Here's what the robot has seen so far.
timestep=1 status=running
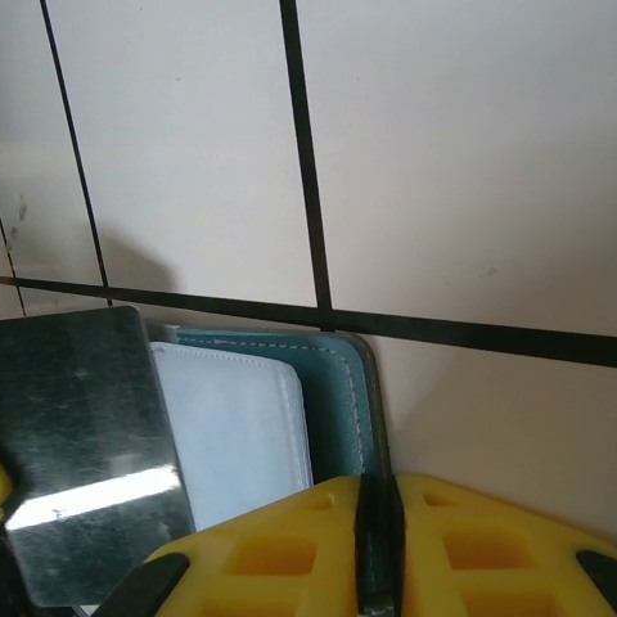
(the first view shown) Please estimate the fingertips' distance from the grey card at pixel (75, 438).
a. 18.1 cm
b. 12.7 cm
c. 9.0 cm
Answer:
c
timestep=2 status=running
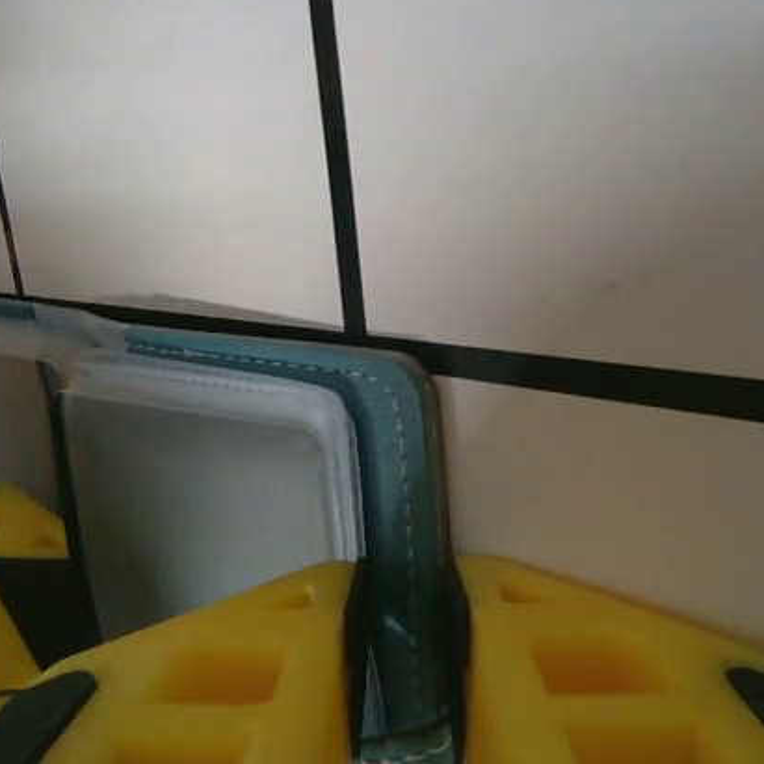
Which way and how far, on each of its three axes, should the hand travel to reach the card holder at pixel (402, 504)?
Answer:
Left by 0.1 cm / up by 1.2 cm / forward by 0.3 cm
